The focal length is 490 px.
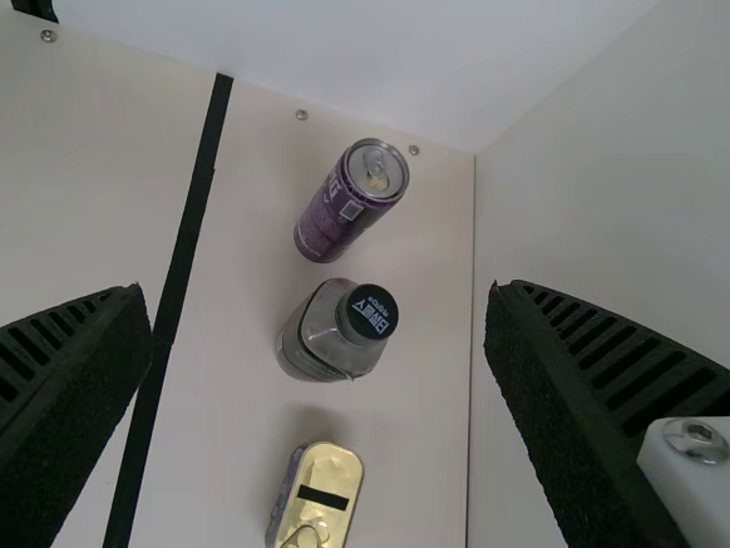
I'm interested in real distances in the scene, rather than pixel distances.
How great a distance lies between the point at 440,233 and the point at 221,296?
0.256 m

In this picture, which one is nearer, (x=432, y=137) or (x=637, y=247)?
(x=637, y=247)

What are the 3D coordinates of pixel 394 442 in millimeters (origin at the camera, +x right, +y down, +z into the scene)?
(28, 161, 476)

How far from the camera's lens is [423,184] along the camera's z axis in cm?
57.8

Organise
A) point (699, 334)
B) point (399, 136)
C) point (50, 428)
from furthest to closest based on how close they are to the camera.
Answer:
point (399, 136) > point (699, 334) > point (50, 428)

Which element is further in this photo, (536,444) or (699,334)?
(699,334)

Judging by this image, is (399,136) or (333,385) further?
(399,136)

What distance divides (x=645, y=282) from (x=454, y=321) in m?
0.217

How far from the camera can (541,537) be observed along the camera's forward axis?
39.8 centimetres

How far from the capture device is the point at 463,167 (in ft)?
1.995

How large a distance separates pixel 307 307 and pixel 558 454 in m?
0.291

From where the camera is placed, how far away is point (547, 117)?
19.75 inches

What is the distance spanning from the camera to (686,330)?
0.317 m

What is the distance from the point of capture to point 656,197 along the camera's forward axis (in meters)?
0.360

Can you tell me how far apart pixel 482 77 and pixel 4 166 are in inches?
17.86

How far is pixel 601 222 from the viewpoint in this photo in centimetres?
40.5

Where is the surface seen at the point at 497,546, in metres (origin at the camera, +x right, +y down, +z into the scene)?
(0.117, 0.241, 0.440)

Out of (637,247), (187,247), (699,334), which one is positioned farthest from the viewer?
(187,247)

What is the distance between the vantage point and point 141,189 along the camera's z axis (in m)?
0.454

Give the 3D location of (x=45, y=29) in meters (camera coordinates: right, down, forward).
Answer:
(-0.311, -0.238, 0.463)

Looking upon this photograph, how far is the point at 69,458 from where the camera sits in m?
0.078

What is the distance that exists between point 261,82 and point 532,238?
329mm

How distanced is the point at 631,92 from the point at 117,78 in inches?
18.60
